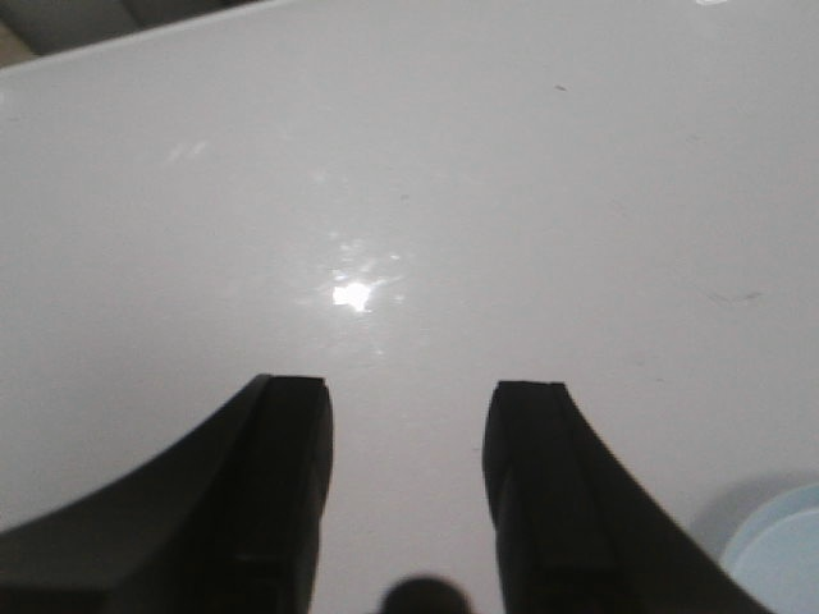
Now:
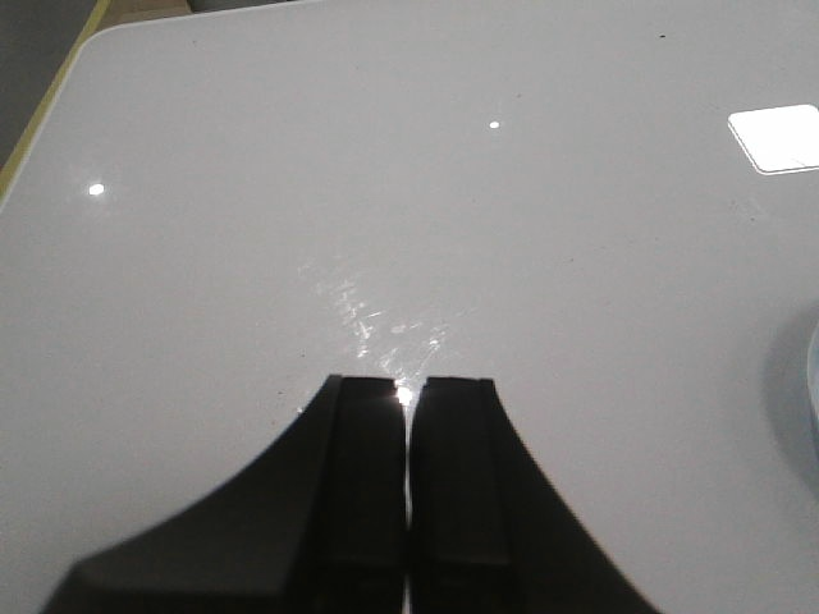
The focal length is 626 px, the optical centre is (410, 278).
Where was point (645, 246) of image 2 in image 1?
hidden
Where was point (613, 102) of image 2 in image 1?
[504, 202]
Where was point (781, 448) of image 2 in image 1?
out of view
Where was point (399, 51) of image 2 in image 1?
[256, 122]
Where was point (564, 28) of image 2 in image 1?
[447, 75]
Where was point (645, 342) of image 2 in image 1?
hidden
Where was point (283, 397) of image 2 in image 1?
out of view
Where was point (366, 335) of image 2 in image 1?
hidden
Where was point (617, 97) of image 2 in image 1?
[508, 193]
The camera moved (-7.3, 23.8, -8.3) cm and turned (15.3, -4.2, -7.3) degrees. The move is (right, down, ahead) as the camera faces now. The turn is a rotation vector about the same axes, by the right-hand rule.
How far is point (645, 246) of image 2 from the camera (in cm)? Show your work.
Match in image 1: hidden, so can't triangulate
Estimated depth ≈ 44.8 cm
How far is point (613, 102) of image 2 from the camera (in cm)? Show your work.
Match in image 1: (504, 202)
Lens distortion: small
Without the rotation = (504, 202) rotated by (-15.3, 4.2, 7.3) degrees = (551, 386)
Parallax in y = 386 − 102 = 284 px
Pixels from centre = 386 − 278 = 108 px
Depth = (focal length × move down − pixels from centre × move ahead) / parallax = (626 × 23.8 − 108 × (-8.3)) / 284 = (14898.8 − (-896.4)) / 284 = 15795.2 / 284 = 55.6 cm
